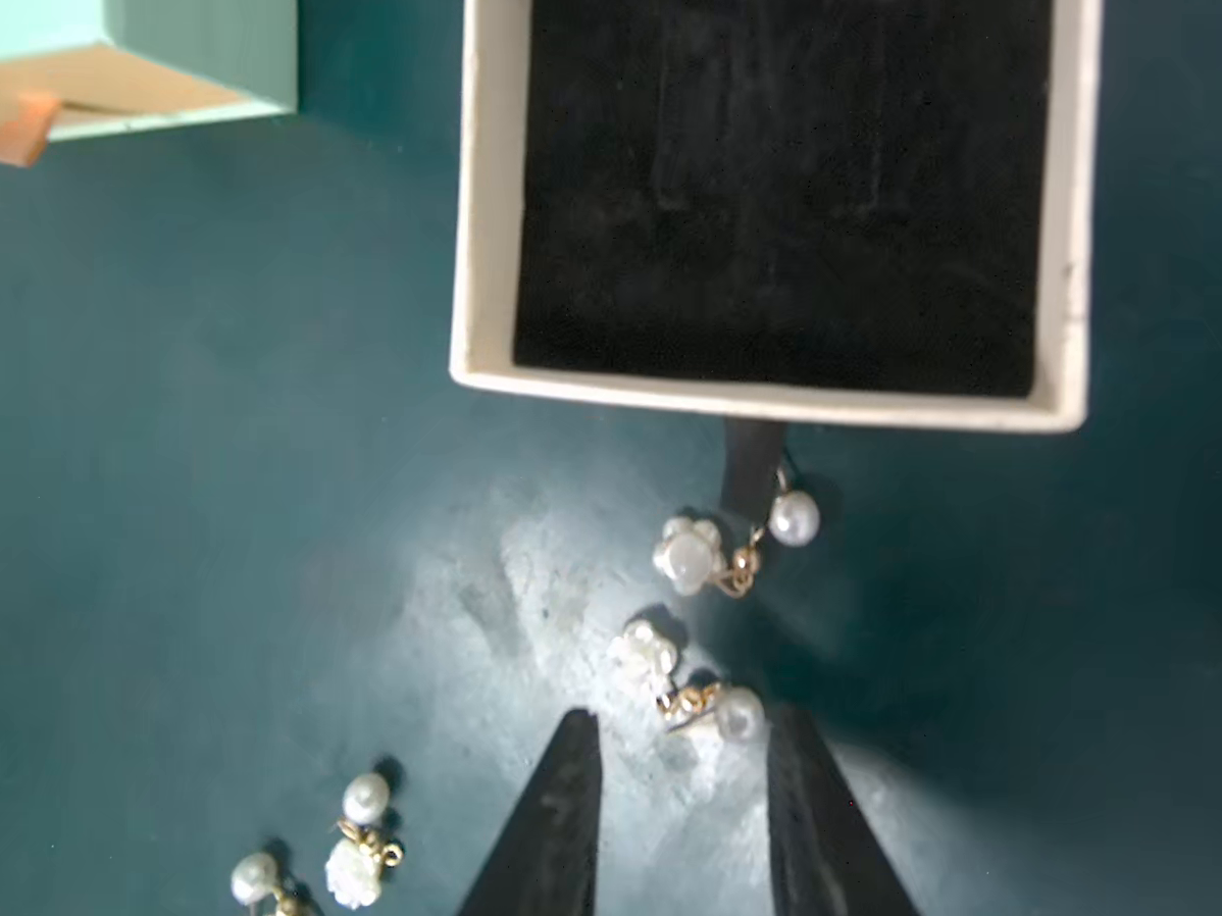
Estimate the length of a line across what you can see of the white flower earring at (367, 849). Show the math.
True size ≈ 2.5 cm
Endpoints: (352, 909), (385, 780)
Apparent size = √((385 - 352)² + (909 - 780)²) = 133 px
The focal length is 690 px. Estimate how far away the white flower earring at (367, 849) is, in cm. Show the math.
Depth = focal length · true size / apparent size = 690 · 2.5 / 133 = 13.0 cm
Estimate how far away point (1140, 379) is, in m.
0.10
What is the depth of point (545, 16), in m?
0.10
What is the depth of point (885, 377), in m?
0.09
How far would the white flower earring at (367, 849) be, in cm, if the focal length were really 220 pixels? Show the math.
Depth = focal length · true size / apparent size = 220 · 2.5 / 133 = 4.1 cm
